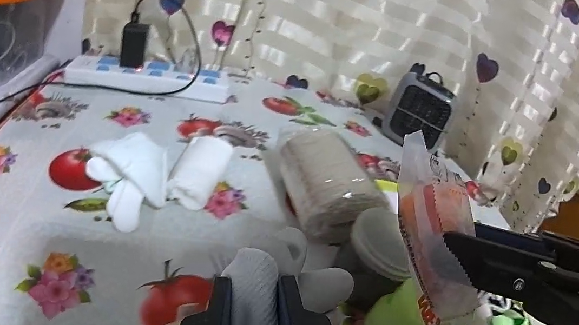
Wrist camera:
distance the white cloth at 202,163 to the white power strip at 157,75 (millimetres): 216
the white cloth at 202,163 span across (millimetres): 44
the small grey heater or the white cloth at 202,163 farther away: small grey heater
